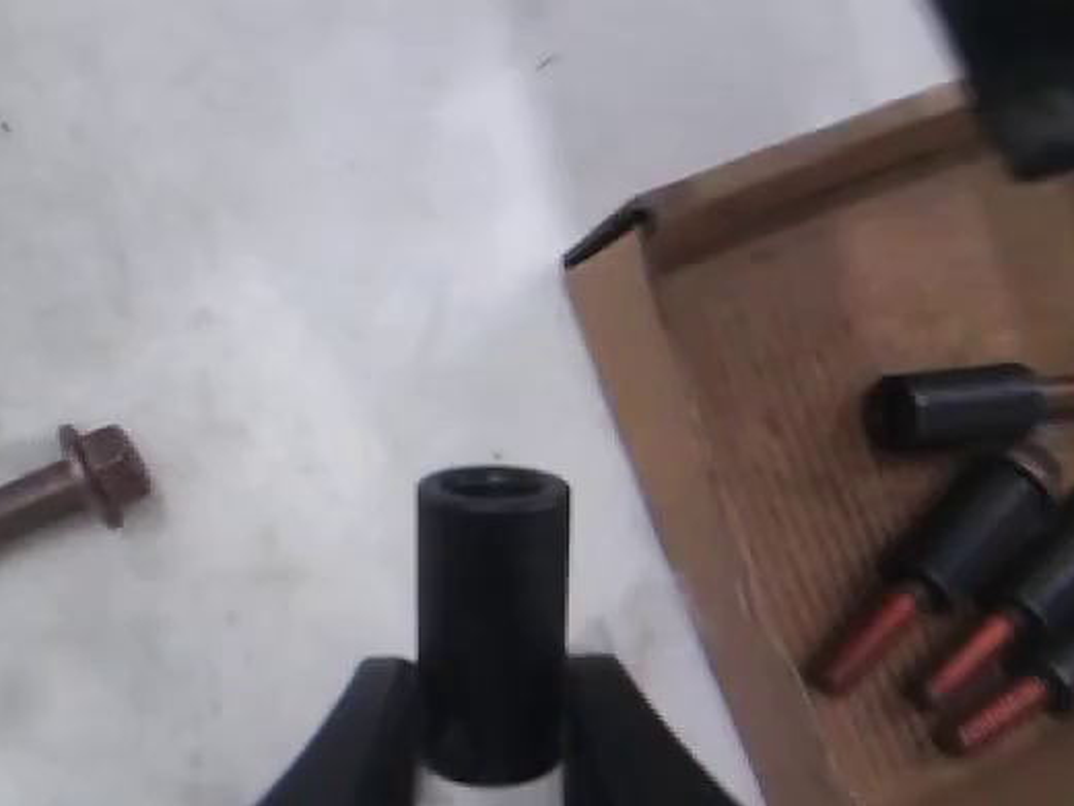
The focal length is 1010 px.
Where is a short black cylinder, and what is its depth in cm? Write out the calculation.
Location: (493, 524)
Edge pixels: (494, 466), (494, 784)
Apparent size = 784 - 466 = 318 px
True size ≈ 3.6 cm
Distance = focal length * true size / apparent size = 1010 * 3.6 / 318 = 11.4 cm
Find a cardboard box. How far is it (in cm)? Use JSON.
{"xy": [755, 289], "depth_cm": 22.7}
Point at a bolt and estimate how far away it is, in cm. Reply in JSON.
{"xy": [99, 475], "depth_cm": 17.5}
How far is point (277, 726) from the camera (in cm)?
19.6
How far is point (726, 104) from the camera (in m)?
0.229
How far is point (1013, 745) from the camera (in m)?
0.222
